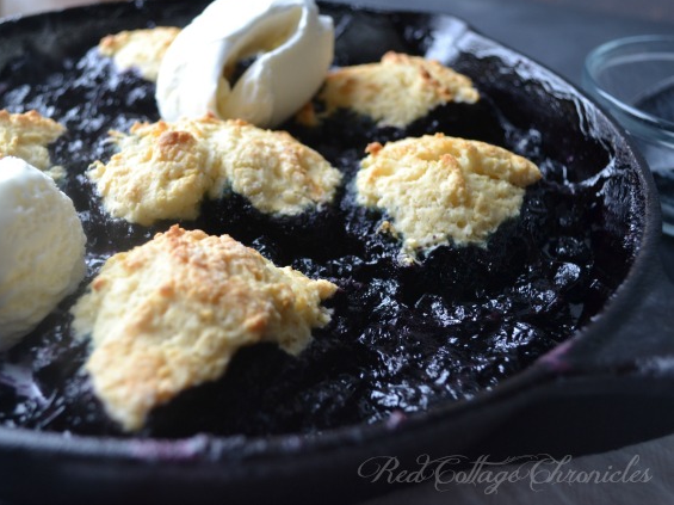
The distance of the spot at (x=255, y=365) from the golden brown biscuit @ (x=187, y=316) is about 23 mm.
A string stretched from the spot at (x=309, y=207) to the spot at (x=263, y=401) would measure 86 mm.
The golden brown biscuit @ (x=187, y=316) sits 283 mm from the camera.
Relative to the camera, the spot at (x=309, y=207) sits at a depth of 348 mm.
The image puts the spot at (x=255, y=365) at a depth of 285 mm.
